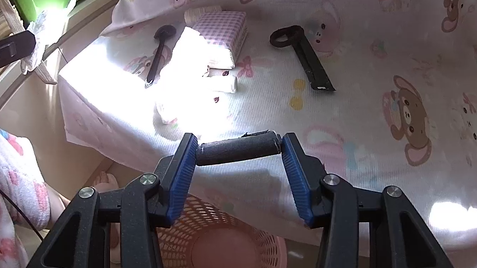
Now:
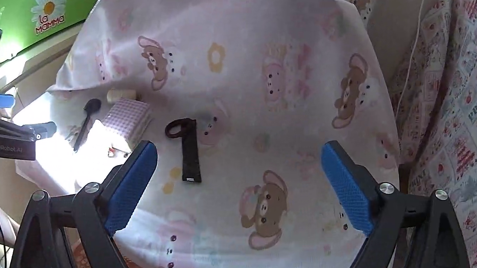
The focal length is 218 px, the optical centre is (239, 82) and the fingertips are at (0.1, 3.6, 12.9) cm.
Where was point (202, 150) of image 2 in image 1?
[321, 57]
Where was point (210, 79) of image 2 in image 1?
out of view
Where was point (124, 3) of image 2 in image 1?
out of view
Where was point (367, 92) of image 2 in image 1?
out of view
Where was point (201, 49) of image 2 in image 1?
out of view
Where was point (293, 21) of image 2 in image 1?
out of view
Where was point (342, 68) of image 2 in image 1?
out of view
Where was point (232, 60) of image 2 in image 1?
out of view
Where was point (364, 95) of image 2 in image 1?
out of view
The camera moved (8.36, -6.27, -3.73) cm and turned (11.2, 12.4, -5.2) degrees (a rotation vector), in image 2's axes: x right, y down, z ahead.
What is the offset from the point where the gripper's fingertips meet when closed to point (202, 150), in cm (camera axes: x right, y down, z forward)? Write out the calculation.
Match in image 1: (321, 57)
Lens distortion: too large to triangulate
Depth by eye ≈ 26.4 cm
Right of the camera ≈ -4.7 cm
Down from the camera ≈ 8.6 cm
From the fingertips = (right, down, depth) − fingertips = (-4.7, 8.6, 26.4) − (0.1, 3.6, 12.9) = (-4.8, 5.0, 13.5) cm
If I closed now, would that point be between the fingertips? no
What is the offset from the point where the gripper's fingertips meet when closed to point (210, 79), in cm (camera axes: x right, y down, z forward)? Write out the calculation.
Match in image 1: out of view, so can't triangulate
Depth by eye ≈ 28.2 cm
Right of the camera = (x − centre x) × depth ÷ focal length = (210 − 239) × 28.2 ÷ 218 = -3.8 cm
Down from the camera = (y − centre y) × depth ÷ focal length = (79 − 82) × 28.2 ÷ 218 = -0.4 cm
From the fingertips = (right, down, depth) − fingertips = (-3.8, -0.4, 28.2) − (0.1, 3.6, 12.9) = (-3.9, -4.0, 15.3) cm
If I closed now, would that point be between the fingertips? no
